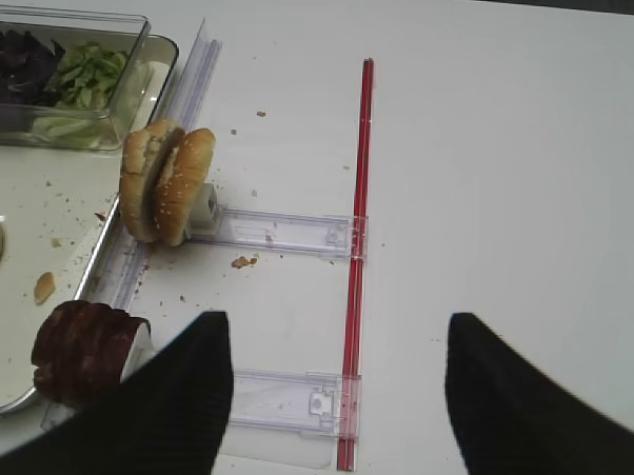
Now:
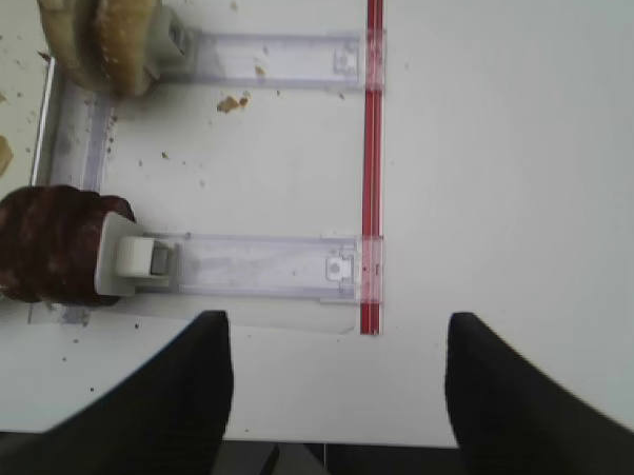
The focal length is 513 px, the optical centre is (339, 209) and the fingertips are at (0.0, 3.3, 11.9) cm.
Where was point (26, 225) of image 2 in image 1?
[73, 327]
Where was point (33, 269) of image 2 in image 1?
[68, 364]
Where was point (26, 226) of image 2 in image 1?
[73, 328]
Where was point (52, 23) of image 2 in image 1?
[128, 182]
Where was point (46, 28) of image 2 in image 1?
[122, 186]
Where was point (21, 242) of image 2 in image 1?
[65, 340]
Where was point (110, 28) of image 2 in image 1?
[170, 190]
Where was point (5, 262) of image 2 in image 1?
[48, 356]
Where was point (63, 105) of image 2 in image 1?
[107, 254]
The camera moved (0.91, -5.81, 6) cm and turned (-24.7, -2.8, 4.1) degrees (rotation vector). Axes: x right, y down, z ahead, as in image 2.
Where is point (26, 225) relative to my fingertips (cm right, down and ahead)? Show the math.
Same point in image 1: (73, 327)
Lens distortion: small
With the camera's turn undone = (73, 327) rotated by (24.7, 2.8, -4.1) degrees = (108, 120)
Shift in y = 120 - 225 = -105 px
Pixels from centre = 120 - 209 = -89 px
Depth = (focal length * move down - pixels from centre * move ahead) / shift = (513 * (-5.81) - (-89) * 6) / (-105) = (-2980.53 - (-534)) / (-105) = -2446.53 / (-105) = 23.3 cm
Right of the camera = (x - centre x) * depth / focal length = (26 - 339) * 23.3 / 513 = -14.2 cm
Down from the camera = (y - centre y) * depth / focal length = (225 - 209) * 23.3 / 513 = 0.7 cm
From the fingertips = (right, down, depth) - fingertips = (-14.2, 0.7, 23.3) - (0.0, 3.3, 11.9) = (-14.2, -2.6, 11.4) cm
Between the fingers? no
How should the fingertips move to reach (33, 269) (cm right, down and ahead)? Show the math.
Same point in image 1: (68, 364)
Lens distortion: small
With the camera's turn undone = (68, 364) rotated by (24.7, 2.8, -4.1) degrees = (113, 154)
Shift in y = 154 - 269 = -115 px
Pixels from centre = 154 - 209 = -55 px
Depth = (focal length * move down - pixels from centre * move ahead) / shift = (513 * (-5.81) - (-55) * 6) / (-115) = (-2980.53 - (-330)) / (-115) = -2650.53 / (-115) = 23.0 cm
Right of the camera = (x - centre x) * depth / focal length = (33 - 339) * 23.0 / 513 = -13.7 cm
Down from the camera = (y - centre y) * depth / focal length = (269 - 209) * 23.0 / 513 = 2.7 cm
From the fingertips = (right, down, depth) - fingertips = (-13.7, 2.7, 23.0) - (0.0, 3.3, 11.9) = (-13.7, -0.6, 11.1) cm
Between the fingers? no
